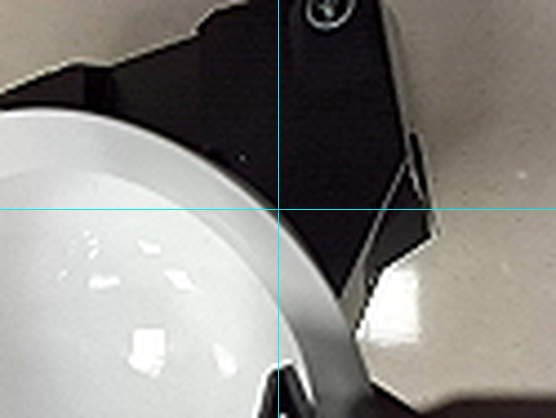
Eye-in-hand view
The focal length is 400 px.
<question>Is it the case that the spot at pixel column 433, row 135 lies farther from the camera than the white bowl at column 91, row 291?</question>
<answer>yes</answer>
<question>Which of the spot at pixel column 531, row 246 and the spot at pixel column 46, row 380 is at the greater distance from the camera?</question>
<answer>the spot at pixel column 531, row 246</answer>
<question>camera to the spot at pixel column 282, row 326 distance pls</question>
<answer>151 mm</answer>
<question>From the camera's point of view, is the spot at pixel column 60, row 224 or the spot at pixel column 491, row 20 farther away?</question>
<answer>the spot at pixel column 491, row 20</answer>
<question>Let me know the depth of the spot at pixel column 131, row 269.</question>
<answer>162 mm</answer>
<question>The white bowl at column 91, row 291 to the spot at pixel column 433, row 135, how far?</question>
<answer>594 mm</answer>
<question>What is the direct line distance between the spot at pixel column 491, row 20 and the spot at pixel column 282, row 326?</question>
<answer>714 mm</answer>
